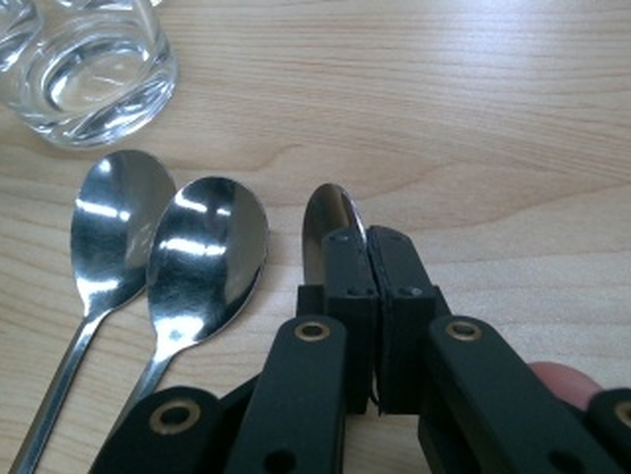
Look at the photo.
What's the camera's distance to the spot at pixel (417, 176) in inches? Answer in a sentence.
Looking through the camera, the spot at pixel (417, 176) is about 5.6 inches away.
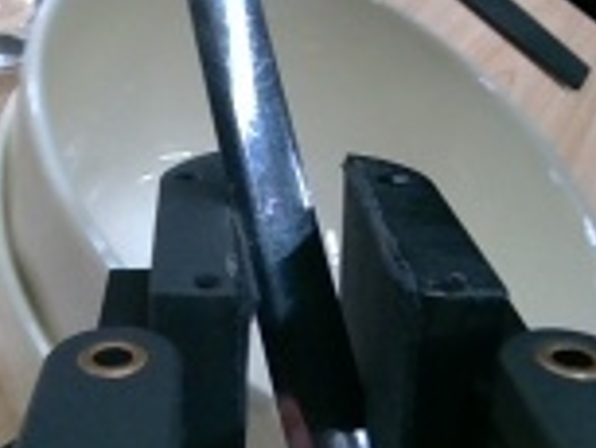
What's the camera's distance to the spot at pixel (379, 262) in inches? Answer in a sentence.
Looking through the camera, the spot at pixel (379, 262) is about 3.4 inches away.
